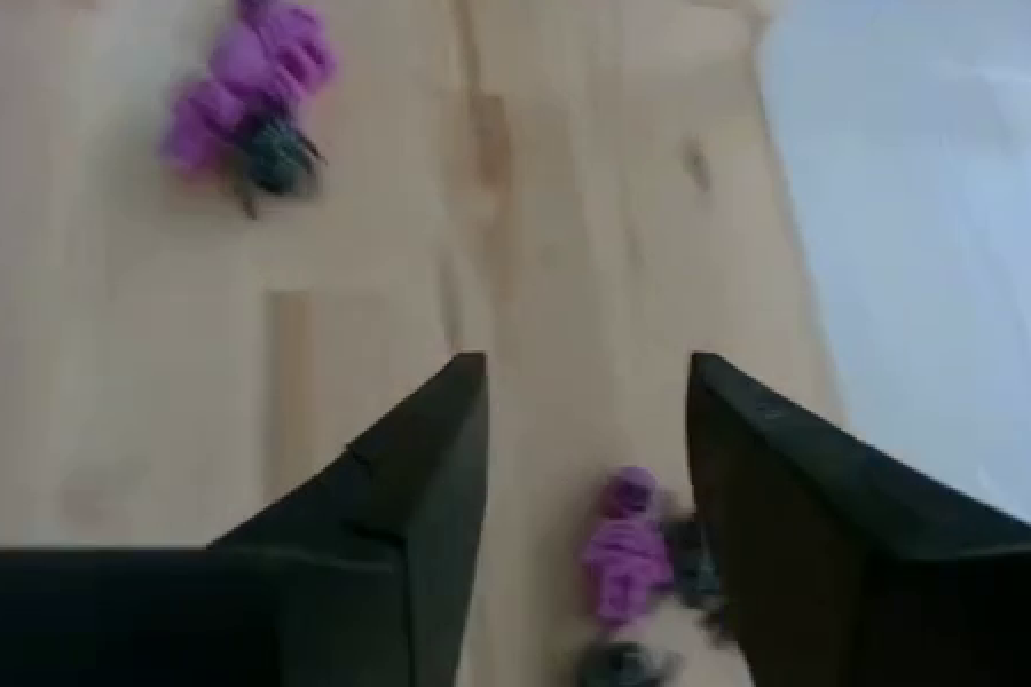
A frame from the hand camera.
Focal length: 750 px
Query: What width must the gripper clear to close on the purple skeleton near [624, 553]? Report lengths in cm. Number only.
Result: 2
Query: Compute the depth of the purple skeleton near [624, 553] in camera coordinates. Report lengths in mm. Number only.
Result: 169
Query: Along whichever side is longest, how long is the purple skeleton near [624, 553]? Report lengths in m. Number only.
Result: 0.03
